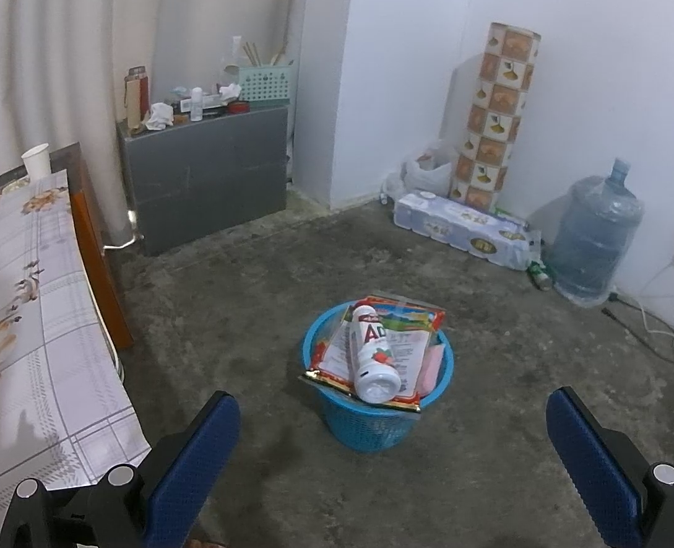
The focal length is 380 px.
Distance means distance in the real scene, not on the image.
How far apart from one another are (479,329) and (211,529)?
82.6 cm

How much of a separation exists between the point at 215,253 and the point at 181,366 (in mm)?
457

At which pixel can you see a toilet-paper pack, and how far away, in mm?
(462, 230), 1277 mm

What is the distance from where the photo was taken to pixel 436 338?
59.4 cm

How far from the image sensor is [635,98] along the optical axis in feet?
2.98

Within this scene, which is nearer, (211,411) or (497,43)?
(211,411)

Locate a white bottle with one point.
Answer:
[375,363]

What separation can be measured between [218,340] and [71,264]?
580 millimetres

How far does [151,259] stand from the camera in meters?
1.14

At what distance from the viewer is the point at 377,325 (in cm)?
55.3

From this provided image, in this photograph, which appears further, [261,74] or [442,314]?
[261,74]

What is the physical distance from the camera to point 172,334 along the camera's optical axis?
904mm

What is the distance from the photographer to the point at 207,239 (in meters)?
1.25

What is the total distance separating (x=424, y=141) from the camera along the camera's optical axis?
159.5 cm

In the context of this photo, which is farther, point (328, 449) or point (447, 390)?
point (447, 390)

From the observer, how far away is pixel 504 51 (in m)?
1.03

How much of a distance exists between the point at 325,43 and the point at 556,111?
2.880 feet

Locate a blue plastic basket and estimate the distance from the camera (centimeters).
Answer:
(369, 428), 60.1 centimeters

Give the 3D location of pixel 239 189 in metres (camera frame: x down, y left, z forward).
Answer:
(-0.290, 0.338, 1.265)

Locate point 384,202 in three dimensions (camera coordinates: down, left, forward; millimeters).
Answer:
(-295, -191, 1555)

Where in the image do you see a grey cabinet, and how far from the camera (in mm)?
(208, 181), 1168 mm
